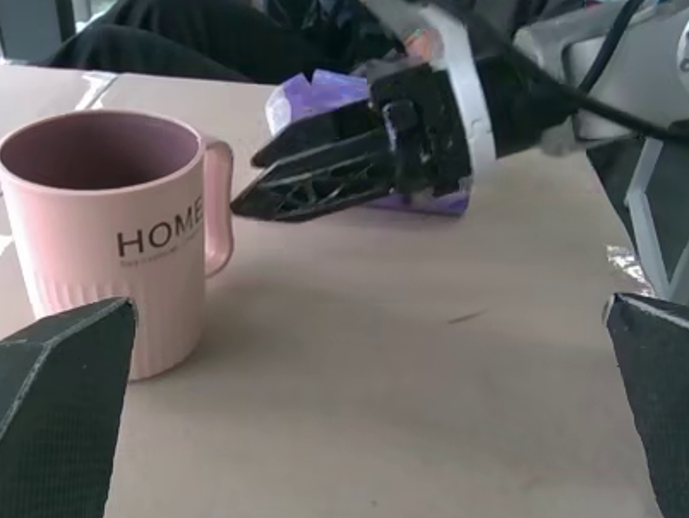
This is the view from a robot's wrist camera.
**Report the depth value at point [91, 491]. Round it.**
3 in.

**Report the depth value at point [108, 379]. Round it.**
3 in.

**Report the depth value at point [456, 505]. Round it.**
10 in.

